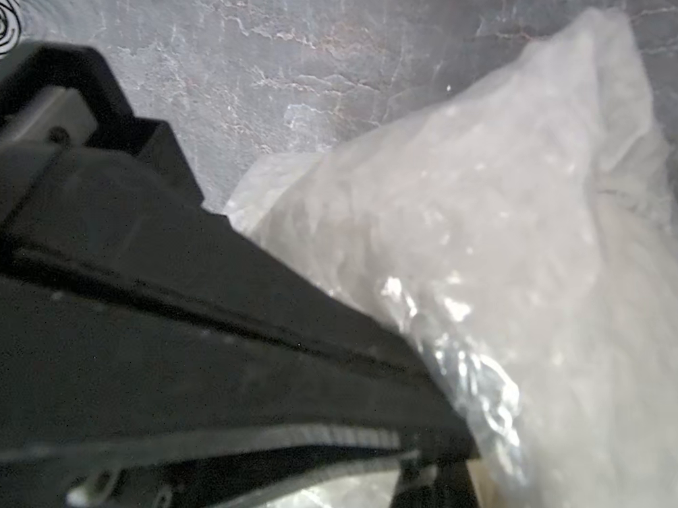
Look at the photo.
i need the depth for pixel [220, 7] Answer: Depth: 25.9 centimetres.
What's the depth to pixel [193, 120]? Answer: 30.9 centimetres, roughly.
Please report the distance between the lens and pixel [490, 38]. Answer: Somewhere near 14.7 centimetres.
